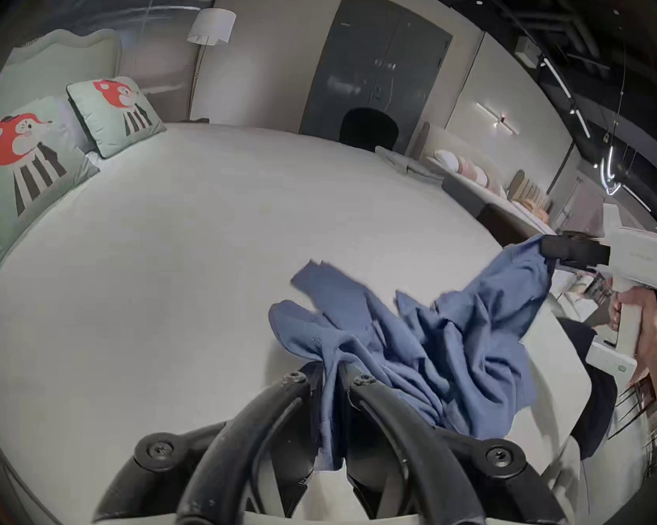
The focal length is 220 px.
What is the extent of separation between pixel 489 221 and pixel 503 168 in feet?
8.503

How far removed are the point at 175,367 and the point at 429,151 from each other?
318.1cm

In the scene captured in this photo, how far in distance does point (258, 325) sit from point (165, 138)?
0.917 meters

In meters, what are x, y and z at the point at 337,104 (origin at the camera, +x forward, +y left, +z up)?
(2.243, -0.088, 1.893)

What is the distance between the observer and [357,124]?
1.679 m

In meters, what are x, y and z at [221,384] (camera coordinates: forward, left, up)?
(0.170, 0.099, -0.110)

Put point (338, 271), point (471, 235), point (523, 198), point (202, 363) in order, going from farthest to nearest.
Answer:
point (523, 198) → point (471, 235) → point (338, 271) → point (202, 363)

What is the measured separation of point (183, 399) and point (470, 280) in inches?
20.80

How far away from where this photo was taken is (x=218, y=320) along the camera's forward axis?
21.7cm

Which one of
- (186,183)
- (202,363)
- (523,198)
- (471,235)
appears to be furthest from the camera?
(523,198)

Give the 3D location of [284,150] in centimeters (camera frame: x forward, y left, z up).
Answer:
(75.0, 16.2, 41.1)

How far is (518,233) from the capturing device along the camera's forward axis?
127.8 centimetres

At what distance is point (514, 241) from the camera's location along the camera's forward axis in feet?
4.310

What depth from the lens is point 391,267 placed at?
14.74 inches

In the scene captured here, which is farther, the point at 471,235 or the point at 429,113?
the point at 429,113

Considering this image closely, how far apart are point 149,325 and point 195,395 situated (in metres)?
0.093

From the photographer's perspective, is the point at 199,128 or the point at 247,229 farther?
the point at 199,128

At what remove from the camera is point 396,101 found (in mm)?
2273

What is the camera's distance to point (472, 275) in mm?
447

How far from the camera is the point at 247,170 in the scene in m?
0.526

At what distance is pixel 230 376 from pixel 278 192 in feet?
1.283

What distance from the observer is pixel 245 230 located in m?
0.340

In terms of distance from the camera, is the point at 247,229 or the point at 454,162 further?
the point at 454,162
